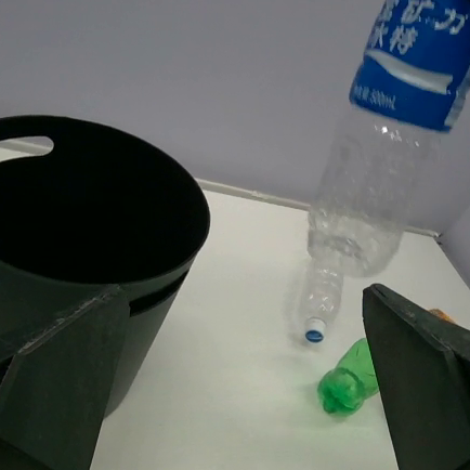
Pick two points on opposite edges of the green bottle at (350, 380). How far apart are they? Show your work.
Physical size ≈ 5.3 cm
Opposite edges: (336, 366), (368, 397)
Apparent size = √((368 - 336)² + (397 - 366)²) = 45 px
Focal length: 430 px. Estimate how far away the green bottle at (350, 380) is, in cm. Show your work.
Distance from the camera = focal length × physical size / apparent size = 430 × 5.3 / 45 = 50.6 cm
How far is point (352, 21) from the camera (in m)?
0.701
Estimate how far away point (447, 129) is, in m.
0.222
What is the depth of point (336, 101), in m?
0.804
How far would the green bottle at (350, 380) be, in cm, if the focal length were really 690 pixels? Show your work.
Distance from the camera = focal length × physical size / apparent size = 690 × 5.3 / 45 = 81.3 cm
